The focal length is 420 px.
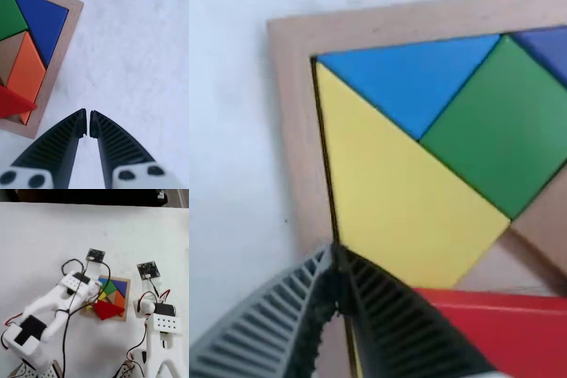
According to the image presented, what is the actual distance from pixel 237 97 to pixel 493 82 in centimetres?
6.7

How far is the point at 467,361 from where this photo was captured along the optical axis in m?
0.084

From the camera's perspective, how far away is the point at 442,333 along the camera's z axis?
0.091 meters

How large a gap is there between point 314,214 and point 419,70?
47mm

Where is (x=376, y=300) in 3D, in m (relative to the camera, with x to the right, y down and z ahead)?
(0.000, 0.027, 0.102)

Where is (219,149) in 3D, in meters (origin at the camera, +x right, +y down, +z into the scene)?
(-0.044, -0.011, 0.115)

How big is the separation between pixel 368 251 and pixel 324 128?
36 mm

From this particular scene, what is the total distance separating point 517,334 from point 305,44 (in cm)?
9.6

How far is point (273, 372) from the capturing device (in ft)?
0.264

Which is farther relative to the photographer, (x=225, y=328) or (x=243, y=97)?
(x=243, y=97)

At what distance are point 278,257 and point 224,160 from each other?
0.032 m

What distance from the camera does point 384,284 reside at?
0.104 m

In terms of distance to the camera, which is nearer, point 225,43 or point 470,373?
point 470,373

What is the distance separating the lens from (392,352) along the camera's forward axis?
0.288 ft

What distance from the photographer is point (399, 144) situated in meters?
0.112

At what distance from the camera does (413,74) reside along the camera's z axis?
0.354 feet

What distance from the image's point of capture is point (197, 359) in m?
0.083

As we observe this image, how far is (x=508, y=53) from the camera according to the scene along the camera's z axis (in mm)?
107

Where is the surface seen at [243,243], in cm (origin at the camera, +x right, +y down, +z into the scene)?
(-3.9, 1.6, 12.0)

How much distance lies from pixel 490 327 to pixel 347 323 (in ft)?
0.133

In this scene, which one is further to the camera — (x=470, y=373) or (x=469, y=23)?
(x=469, y=23)
